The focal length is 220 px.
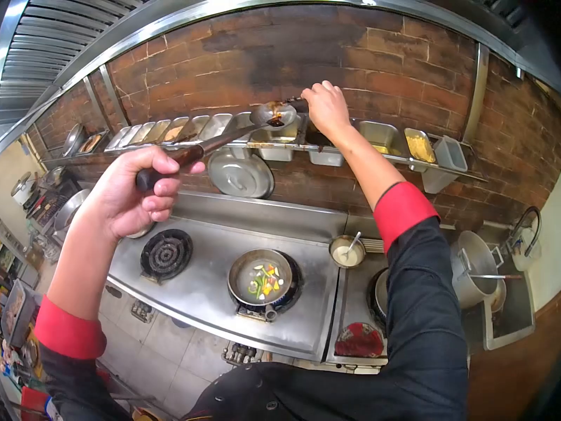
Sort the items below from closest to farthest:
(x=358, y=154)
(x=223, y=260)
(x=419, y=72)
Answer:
(x=358, y=154), (x=419, y=72), (x=223, y=260)

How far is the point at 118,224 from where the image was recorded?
178 mm

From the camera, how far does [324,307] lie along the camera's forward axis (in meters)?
0.849

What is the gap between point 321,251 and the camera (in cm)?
105.9

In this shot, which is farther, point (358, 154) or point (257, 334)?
point (257, 334)

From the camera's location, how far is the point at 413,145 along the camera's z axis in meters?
0.623

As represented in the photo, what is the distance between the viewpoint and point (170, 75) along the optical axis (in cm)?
67.8

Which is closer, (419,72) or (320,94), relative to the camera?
(320,94)

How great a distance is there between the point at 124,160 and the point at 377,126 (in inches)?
27.37

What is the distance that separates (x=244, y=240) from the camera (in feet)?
3.760

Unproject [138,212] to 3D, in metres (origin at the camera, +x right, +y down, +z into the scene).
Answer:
(-0.158, 0.002, 0.204)

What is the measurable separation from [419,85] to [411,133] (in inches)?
7.03

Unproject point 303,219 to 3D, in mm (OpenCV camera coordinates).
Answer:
(110, 44, 1041)

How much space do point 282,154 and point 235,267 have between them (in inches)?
21.96

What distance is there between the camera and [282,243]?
1.122 metres

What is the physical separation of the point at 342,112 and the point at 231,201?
0.823 metres

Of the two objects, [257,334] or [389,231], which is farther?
[257,334]

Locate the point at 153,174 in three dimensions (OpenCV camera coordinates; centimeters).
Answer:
(-12.9, -3.7, 19.2)

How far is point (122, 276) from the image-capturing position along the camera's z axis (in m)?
0.945

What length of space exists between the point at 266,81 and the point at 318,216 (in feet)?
2.069

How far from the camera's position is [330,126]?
40.3 cm

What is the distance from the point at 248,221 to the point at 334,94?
2.854 ft

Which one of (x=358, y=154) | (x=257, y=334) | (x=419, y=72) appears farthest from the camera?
(x=257, y=334)
